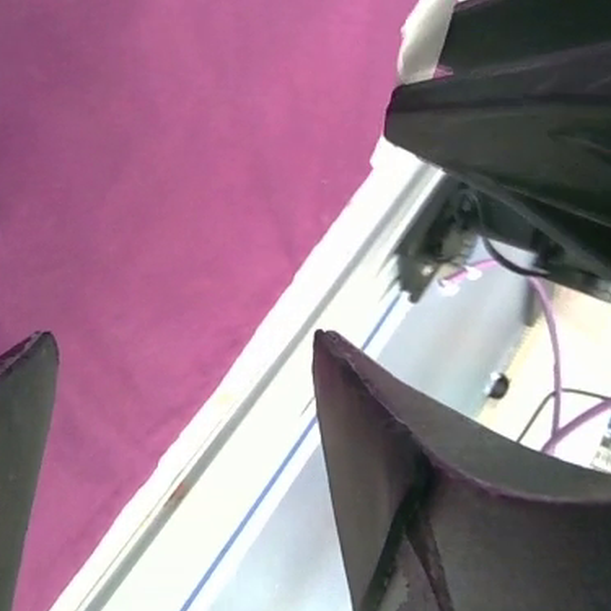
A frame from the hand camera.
Relative to my gripper, is the cloth @ (x=20, y=85) on the left or the right? Reply in plain English. -> Left!
The cloth @ (x=20, y=85) — how far ahead of the fingertips along the approach axis? Reply in plain English. -> 66 millimeters forward.
